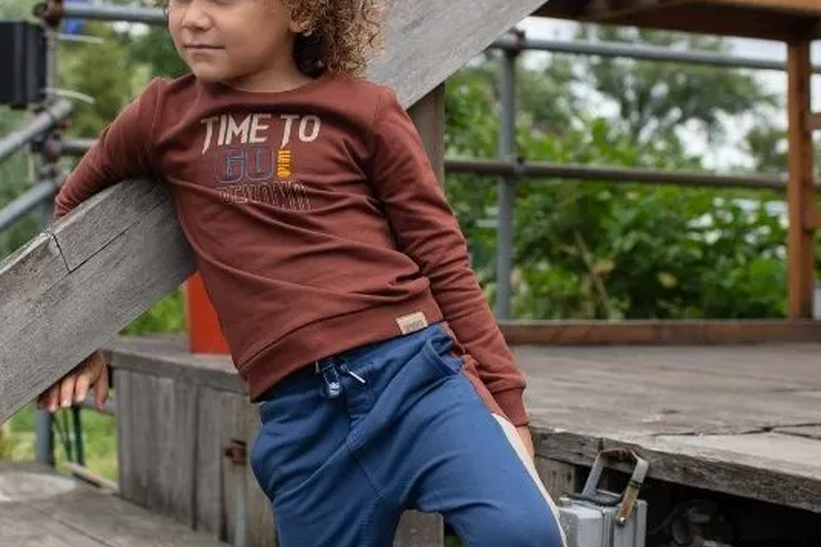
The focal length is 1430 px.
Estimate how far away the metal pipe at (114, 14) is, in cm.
392.4
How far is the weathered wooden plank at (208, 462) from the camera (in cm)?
315.2
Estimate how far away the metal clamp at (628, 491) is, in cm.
207.6
